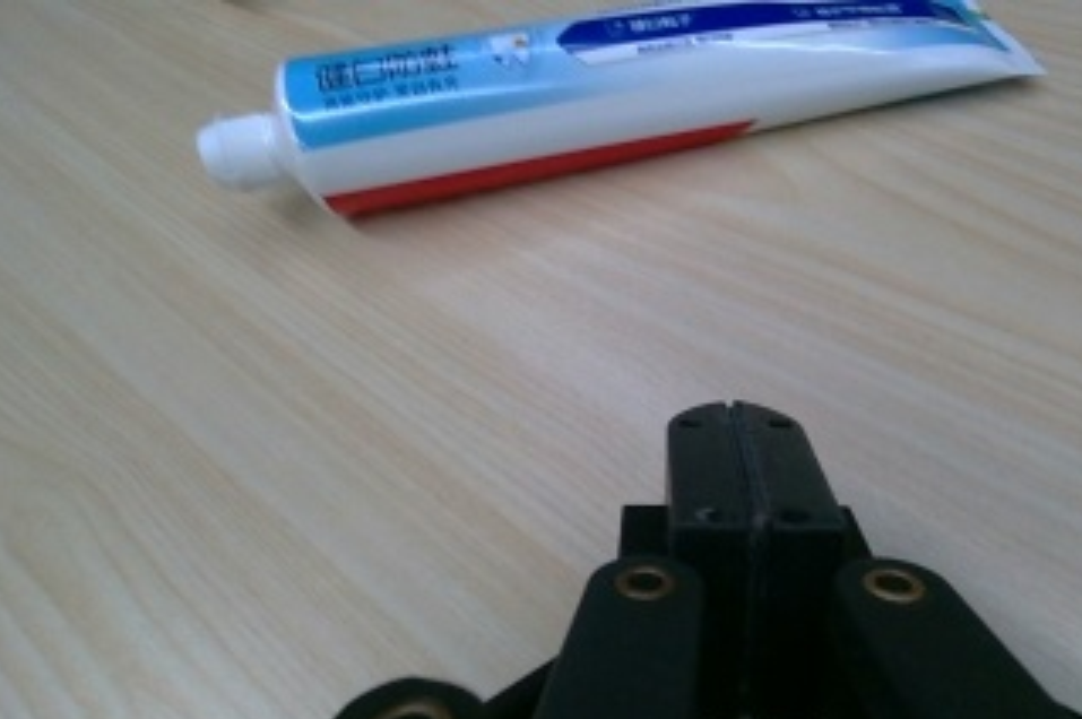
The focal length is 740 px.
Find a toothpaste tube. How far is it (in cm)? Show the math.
Position in the image: (615, 86)
Endpoints: (202, 155), (1011, 38)
Span in pixels = √((1011 - 202)² + (155 - 38)²) = 817 px
Physical span ≈ 20.8 cm
Distance from the camera = focal length · physical span / span in pixels = 740 · 20.8 / 817 = 18.8 cm
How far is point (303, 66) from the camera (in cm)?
17.6
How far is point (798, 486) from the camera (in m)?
0.082
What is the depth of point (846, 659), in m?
0.066
